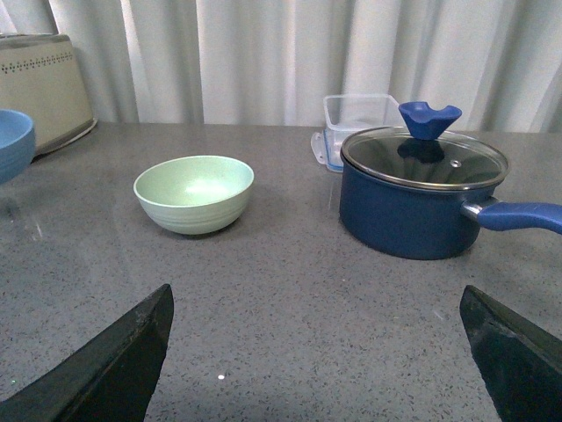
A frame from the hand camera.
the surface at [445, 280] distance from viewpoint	33.8 cm
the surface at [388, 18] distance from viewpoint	63.4 cm
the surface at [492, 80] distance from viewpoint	71.3 cm
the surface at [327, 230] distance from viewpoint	41.1 cm
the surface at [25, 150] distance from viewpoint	38.0 cm
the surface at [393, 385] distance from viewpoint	24.3 cm
